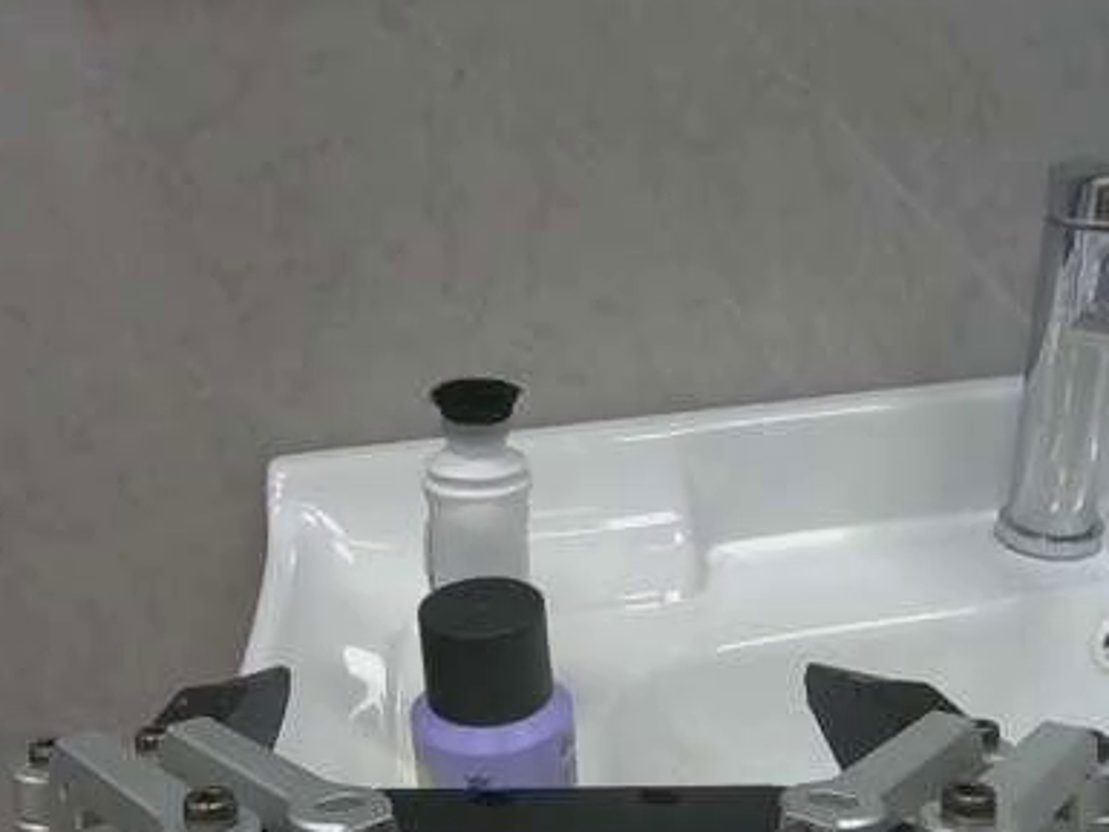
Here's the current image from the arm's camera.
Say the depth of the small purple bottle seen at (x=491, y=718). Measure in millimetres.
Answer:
295 mm
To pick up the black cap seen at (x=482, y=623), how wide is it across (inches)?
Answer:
1.3 in
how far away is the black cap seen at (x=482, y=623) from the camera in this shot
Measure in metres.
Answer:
0.299 m
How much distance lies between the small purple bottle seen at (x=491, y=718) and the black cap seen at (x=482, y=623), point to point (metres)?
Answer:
0.025 m
